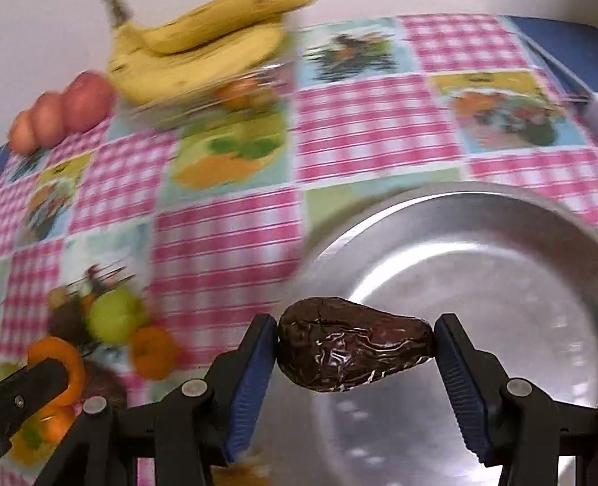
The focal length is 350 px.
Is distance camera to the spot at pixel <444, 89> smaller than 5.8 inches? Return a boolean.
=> false
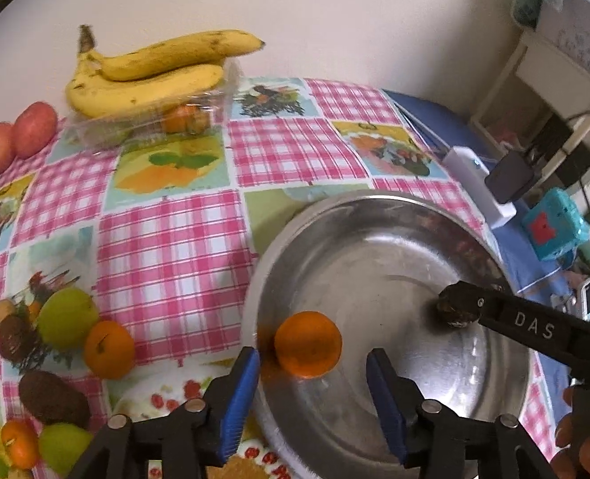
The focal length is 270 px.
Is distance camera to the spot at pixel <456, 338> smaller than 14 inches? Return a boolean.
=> true
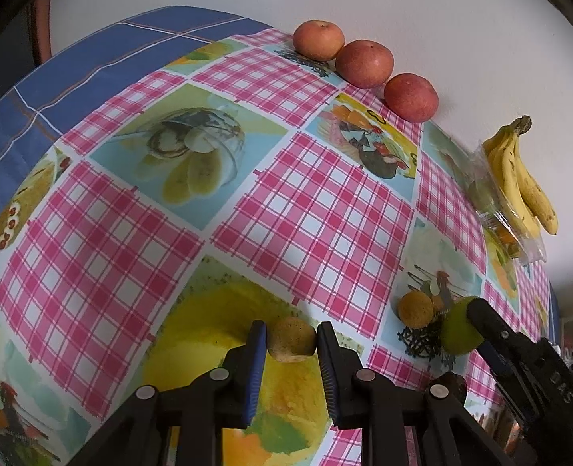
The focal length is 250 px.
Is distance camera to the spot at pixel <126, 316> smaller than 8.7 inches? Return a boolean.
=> true
